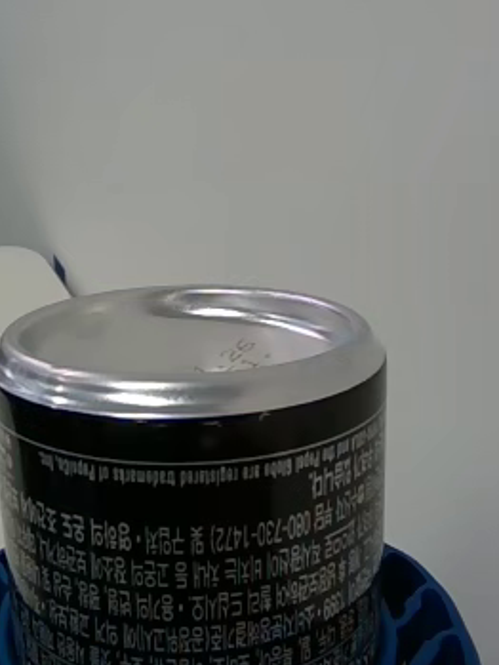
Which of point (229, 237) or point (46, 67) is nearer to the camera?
point (229, 237)

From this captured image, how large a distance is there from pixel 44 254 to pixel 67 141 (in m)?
0.16

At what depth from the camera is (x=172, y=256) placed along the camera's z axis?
0.50 metres

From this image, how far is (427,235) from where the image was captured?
30.5cm

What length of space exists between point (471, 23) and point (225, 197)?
0.19m

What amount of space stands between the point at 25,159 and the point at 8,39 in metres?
0.11

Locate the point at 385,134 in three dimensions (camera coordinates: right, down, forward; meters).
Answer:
(0.055, -0.081, 0.307)

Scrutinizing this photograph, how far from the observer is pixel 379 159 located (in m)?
0.31

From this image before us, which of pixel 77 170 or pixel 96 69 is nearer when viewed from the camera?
pixel 96 69

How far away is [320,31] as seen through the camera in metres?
0.32

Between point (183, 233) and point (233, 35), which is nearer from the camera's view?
point (233, 35)

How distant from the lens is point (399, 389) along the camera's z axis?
13.69 inches

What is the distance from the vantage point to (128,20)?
0.46 meters

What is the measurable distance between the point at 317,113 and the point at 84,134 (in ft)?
0.92

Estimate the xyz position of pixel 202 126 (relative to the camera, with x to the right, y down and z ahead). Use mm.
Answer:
(-27, -116, 420)

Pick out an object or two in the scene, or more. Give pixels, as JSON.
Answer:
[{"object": "can", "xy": [189, 553]}]

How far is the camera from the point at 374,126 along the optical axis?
12.25 inches

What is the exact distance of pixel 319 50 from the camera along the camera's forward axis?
12.77 inches
